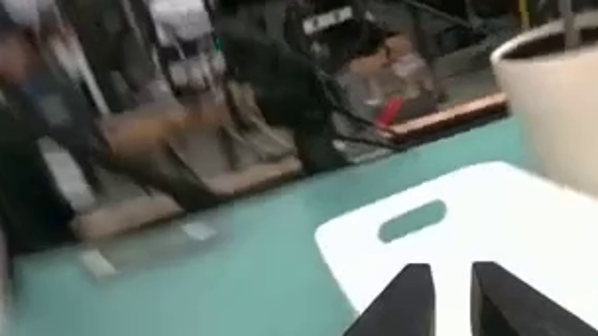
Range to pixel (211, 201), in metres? about 0.771 m
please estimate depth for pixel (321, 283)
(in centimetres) about 52.1 cm
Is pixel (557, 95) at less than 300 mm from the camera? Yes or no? no
